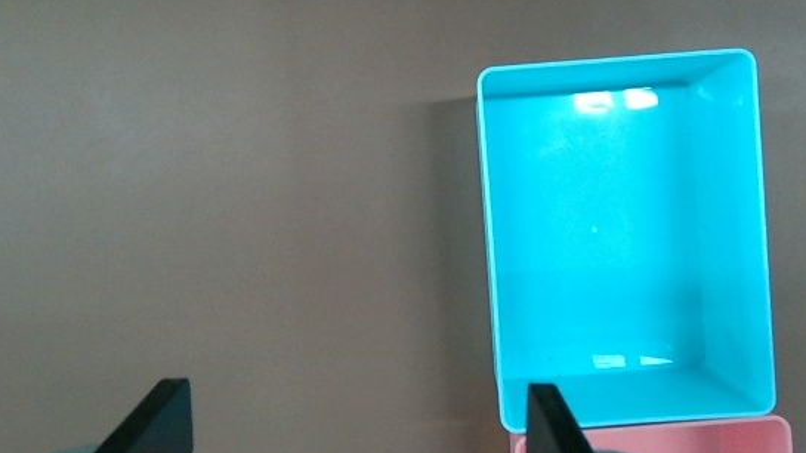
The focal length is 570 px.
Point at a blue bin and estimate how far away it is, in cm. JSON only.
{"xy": [623, 163], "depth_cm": 58.9}
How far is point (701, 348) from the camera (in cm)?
58.8
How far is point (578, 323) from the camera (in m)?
0.592
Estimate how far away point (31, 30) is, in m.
0.602
